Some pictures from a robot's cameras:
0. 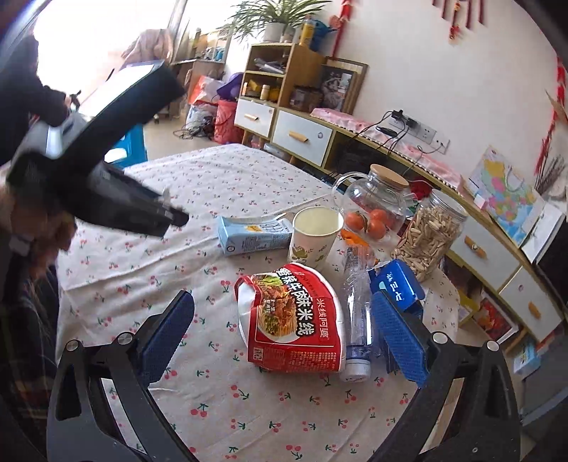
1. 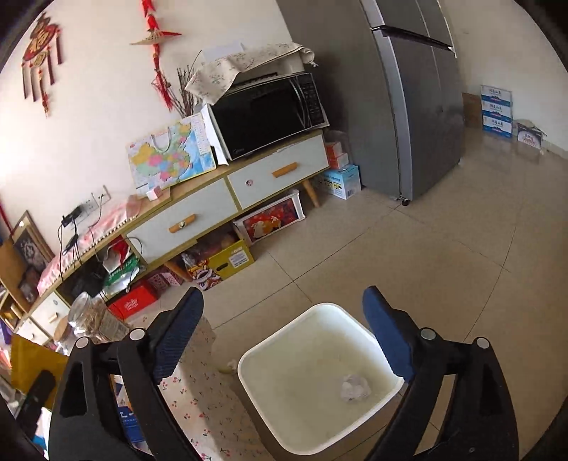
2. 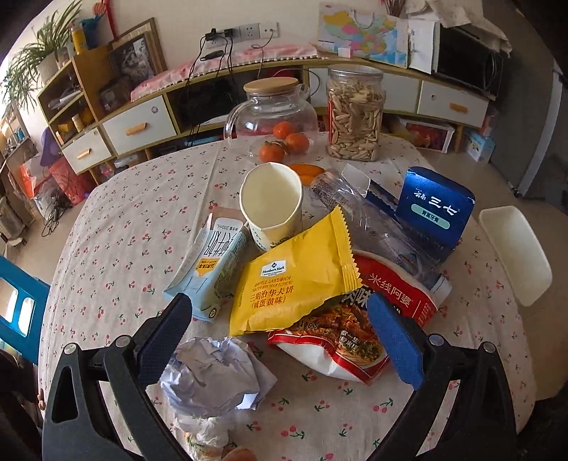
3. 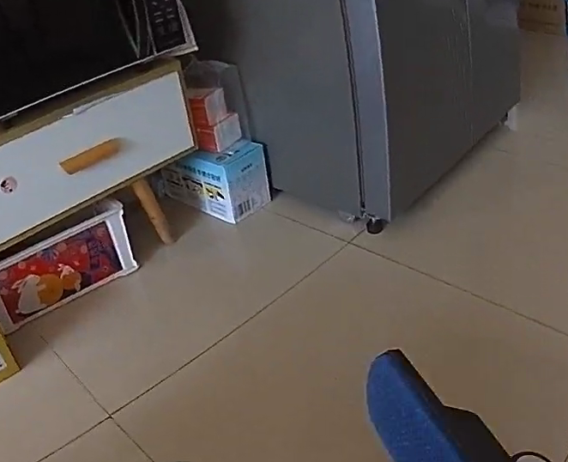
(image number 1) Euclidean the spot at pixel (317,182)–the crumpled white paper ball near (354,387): 110.7 cm
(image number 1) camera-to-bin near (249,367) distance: 33.9 cm
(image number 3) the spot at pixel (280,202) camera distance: 127.4 cm
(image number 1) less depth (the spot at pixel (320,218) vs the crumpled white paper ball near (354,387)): The crumpled white paper ball near (354,387)
